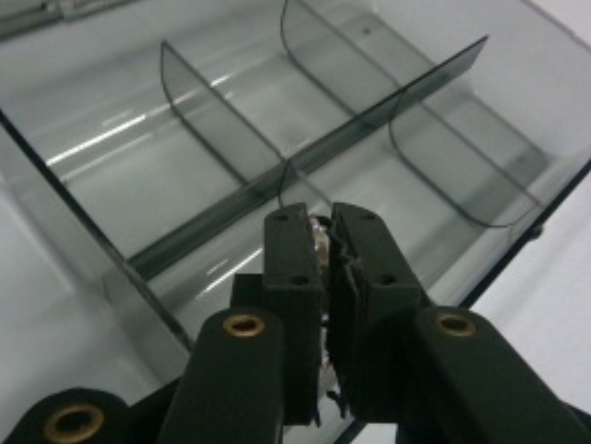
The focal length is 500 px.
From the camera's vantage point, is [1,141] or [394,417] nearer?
[394,417]

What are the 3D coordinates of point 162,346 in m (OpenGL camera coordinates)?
(-0.030, -0.028, -0.110)

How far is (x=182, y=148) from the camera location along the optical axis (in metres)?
0.17

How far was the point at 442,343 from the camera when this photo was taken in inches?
2.51

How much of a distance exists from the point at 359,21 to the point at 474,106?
6.6 centimetres

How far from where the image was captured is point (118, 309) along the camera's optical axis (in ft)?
0.42

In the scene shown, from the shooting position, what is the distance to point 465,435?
0.173 ft

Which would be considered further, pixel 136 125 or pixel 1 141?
pixel 136 125

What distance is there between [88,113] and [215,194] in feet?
0.17

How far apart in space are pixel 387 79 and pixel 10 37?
0.14m

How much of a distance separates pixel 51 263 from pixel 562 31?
19.4 cm

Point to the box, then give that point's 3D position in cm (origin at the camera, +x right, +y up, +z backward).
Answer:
(127, 173), at (-5.5, 1.6, -16.1)

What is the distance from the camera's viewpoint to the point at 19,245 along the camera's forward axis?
13.9 centimetres

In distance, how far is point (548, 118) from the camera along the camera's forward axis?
0.702ft

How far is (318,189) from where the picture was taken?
0.17 meters

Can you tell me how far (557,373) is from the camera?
0.16m

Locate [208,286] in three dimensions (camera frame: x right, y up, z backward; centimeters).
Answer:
(-2.6, -1.9, -14.8)

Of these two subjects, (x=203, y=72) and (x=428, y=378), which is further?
(x=203, y=72)
